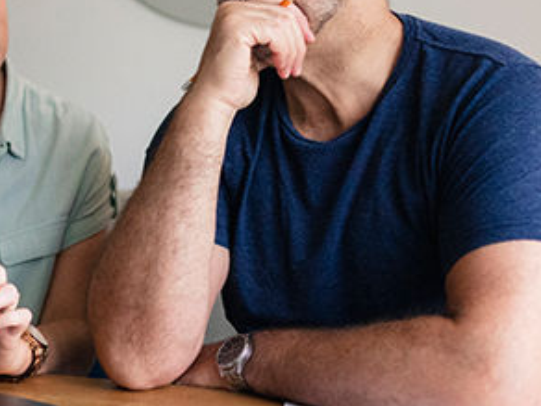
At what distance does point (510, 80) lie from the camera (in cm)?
138

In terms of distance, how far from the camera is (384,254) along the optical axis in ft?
4.67

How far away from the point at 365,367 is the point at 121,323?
1.02 feet

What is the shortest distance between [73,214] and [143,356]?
56 centimetres

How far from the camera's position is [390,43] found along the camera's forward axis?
1.49 meters

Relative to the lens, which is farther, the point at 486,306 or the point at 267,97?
the point at 267,97

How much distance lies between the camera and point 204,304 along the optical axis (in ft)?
4.35

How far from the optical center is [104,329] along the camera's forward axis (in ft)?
4.19

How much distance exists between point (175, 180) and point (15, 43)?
1.61 m

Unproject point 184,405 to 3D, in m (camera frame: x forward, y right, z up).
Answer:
(1.13, -0.09, -0.21)

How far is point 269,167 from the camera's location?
1499mm

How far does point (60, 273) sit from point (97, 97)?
1128 mm

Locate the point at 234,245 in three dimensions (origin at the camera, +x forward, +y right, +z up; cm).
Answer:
(149, -5, -6)

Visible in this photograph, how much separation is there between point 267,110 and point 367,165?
0.18 m

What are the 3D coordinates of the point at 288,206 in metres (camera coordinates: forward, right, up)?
(1.47, 0.02, 0.00)

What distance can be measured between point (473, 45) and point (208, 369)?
1.82 ft

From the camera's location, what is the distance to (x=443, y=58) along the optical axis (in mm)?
1450

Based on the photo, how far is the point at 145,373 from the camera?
122cm

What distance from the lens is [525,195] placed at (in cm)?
124

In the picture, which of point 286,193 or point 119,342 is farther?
point 286,193
